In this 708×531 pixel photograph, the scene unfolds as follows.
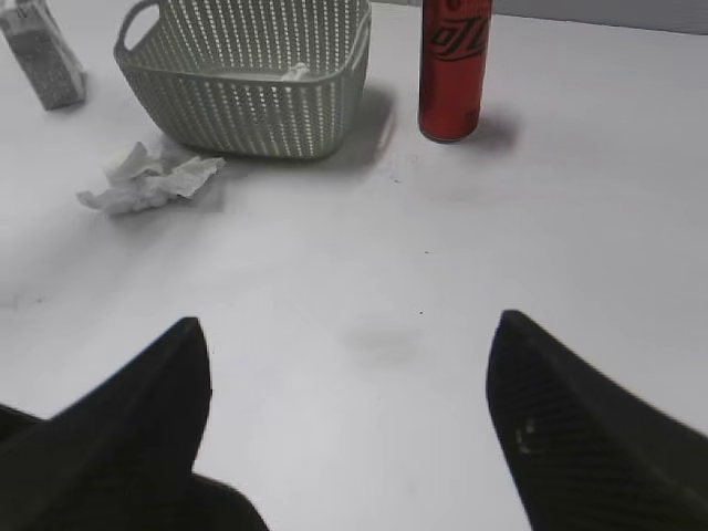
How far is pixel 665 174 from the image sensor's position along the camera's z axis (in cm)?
43.5

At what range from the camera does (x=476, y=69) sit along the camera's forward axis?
438 millimetres

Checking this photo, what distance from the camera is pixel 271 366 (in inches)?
14.03

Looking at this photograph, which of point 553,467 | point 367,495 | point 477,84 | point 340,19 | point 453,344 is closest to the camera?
point 553,467

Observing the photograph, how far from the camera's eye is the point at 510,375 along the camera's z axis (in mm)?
108

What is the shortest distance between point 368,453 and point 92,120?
17.46 inches

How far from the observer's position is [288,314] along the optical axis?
38.1cm

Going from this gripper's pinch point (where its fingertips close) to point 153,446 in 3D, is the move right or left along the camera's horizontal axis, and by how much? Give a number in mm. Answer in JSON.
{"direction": "left", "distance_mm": 32}

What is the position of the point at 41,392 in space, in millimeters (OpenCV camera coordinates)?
(-208, 97, 362)

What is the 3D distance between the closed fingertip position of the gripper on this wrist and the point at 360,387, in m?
0.229

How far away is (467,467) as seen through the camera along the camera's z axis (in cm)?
30.4

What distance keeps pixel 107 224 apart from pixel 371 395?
271 millimetres

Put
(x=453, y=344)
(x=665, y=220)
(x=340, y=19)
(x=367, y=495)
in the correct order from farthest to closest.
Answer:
(x=340, y=19) > (x=665, y=220) > (x=453, y=344) > (x=367, y=495)

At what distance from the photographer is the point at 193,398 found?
0.354 ft

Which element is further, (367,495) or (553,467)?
(367,495)

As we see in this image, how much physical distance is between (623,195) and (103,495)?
0.433 metres

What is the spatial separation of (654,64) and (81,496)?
600mm

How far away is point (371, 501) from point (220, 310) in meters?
0.168

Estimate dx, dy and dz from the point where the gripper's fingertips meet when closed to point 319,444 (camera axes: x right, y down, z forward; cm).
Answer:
(-2.1, 9.2, 19.9)

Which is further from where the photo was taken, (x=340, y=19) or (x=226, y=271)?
(x=340, y=19)

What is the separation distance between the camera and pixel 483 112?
20.00 inches

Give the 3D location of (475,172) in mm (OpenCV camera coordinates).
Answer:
(100, -62, 457)

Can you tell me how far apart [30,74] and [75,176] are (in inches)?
4.97

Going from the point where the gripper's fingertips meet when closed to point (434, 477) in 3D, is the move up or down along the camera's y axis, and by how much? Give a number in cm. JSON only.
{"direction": "down", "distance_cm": 10.3}

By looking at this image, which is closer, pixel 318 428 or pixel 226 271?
pixel 318 428

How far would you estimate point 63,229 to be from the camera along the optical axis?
0.458 metres

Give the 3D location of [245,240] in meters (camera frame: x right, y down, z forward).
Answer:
(-0.088, -0.004, 0.430)
